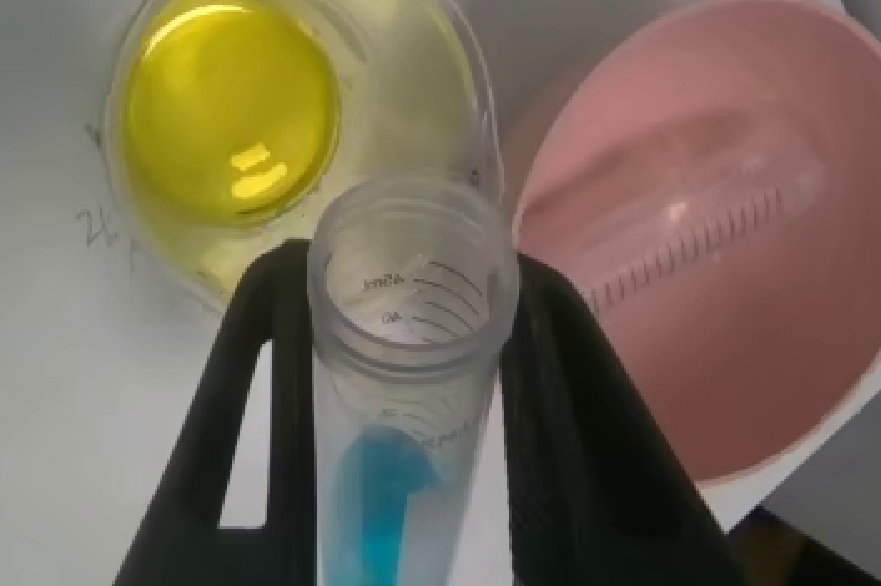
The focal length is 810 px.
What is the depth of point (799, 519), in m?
0.73
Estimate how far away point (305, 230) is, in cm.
27.1
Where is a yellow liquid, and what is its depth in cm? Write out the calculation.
Location: (233, 81)
Opposite edges: (126, 110), (335, 110)
Size in pixels = 335 - 126 = 209 px
True size ≈ 6.5 cm
Depth = focal length × true size / size in pixels = 810 × 6.5 / 209 = 25.2 cm
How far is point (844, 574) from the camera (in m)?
0.88
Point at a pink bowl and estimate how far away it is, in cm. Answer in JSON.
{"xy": [749, 340], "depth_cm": 29.2}
